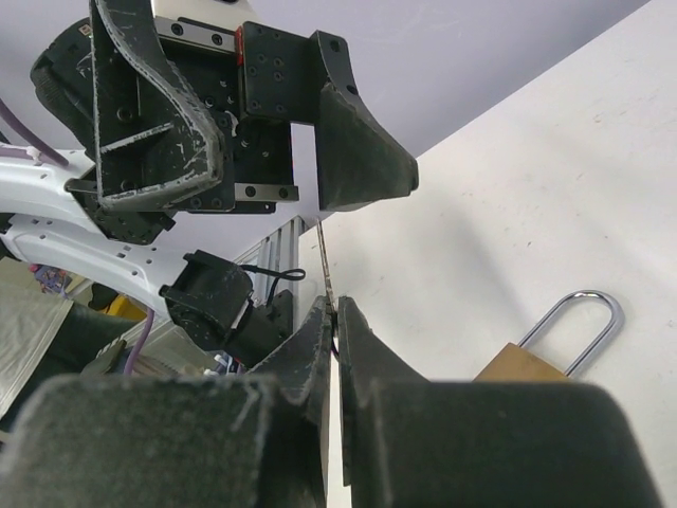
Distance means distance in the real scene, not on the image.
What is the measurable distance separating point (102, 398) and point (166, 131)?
5.34 inches

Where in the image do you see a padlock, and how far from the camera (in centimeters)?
(550, 344), 30.0 centimeters

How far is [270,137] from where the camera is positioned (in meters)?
0.234

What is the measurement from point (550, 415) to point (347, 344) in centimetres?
6.7

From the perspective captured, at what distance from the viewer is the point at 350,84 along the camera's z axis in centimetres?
22.2

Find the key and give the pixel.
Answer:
[327,277]

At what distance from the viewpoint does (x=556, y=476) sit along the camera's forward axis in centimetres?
3.0

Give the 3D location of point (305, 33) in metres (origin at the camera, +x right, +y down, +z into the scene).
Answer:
(-0.050, -0.320, 0.585)

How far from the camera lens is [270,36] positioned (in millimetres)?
222

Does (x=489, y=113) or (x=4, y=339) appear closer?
(x=489, y=113)

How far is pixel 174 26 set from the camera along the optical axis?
0.200 metres

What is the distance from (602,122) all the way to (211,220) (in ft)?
1.990

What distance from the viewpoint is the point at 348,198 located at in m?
0.202

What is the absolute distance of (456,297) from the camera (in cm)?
38.7

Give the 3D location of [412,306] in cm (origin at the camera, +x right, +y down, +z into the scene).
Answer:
(7.2, 5.0, 41.5)

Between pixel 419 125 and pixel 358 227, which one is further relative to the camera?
pixel 419 125

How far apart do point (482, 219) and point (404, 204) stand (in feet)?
0.448

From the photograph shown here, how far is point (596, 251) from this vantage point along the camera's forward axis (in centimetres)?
32.9

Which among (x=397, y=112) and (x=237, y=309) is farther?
(x=397, y=112)
